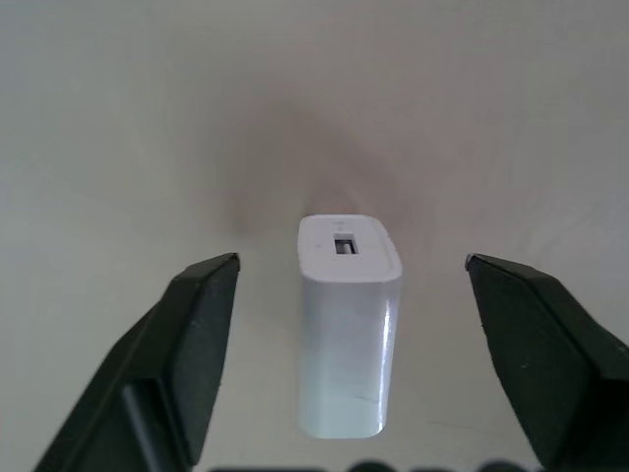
In this picture, how far from the camera is point (472,230)?
1: 12.4 cm 2: 26.0 cm 3: 54.7 cm
1: 12.4 cm

Work out how far point (188,448) is from the camera's viewpoint.
1: 6.9 cm 2: 1.7 cm 3: 3.5 cm 4: 0.9 cm
1: 6.9 cm

Less than 11 cm from the camera: is that where point (563,343) is?
1: Yes 2: No
1: Yes

Please tell me the depth of point (178,144) as seen from the camera.
1: 1.3 cm 2: 2.6 cm 3: 10.9 cm 4: 5.3 cm
3: 10.9 cm

From where this photo was taken, how far away is point (511,274)?
1: 3.9 cm 2: 8.2 cm
2: 8.2 cm

